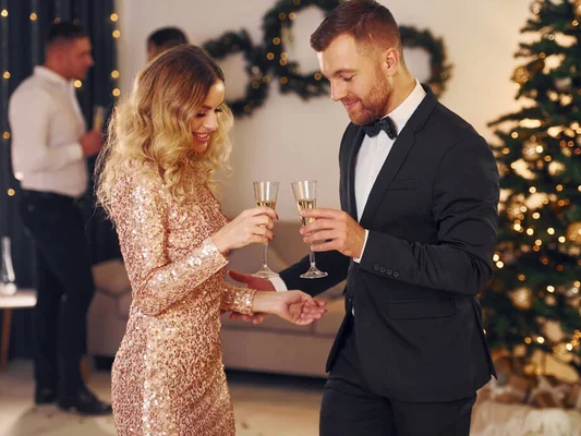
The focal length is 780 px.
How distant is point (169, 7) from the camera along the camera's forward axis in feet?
19.5

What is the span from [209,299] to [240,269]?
296 centimetres

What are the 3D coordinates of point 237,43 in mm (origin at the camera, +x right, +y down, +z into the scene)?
(-388, -1272, 5699)

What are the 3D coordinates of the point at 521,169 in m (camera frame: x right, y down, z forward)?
(1.57, -0.33, 5.34)

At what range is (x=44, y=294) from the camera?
4.46 m

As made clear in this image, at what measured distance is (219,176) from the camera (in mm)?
5933

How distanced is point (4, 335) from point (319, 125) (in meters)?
2.60

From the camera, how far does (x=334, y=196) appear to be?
560 cm

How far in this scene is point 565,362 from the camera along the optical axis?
4.22 meters

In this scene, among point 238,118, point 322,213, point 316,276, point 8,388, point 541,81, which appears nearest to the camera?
point 322,213

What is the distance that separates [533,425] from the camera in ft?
12.3

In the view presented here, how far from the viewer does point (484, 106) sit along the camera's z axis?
5419 millimetres

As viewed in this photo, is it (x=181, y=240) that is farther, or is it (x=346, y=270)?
(x=346, y=270)

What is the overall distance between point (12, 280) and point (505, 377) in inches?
119

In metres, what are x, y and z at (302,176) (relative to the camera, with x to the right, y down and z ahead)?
(0.09, -0.31, 5.74)

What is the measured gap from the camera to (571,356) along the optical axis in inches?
174

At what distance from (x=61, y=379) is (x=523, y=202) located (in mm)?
2685

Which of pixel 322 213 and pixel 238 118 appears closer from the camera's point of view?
pixel 322 213

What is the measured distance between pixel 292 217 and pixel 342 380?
3.61 m

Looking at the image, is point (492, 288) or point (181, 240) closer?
point (181, 240)

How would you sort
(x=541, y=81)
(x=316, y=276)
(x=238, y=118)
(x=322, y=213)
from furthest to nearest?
1. (x=238, y=118)
2. (x=541, y=81)
3. (x=316, y=276)
4. (x=322, y=213)

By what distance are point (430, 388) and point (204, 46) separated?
168 inches

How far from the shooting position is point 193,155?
2275 mm
